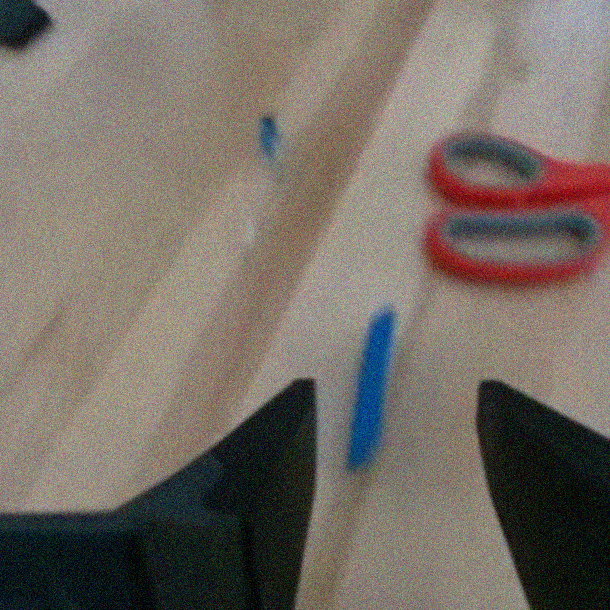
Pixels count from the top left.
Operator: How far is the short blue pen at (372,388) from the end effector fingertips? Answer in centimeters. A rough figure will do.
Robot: Distance is 6 centimeters.
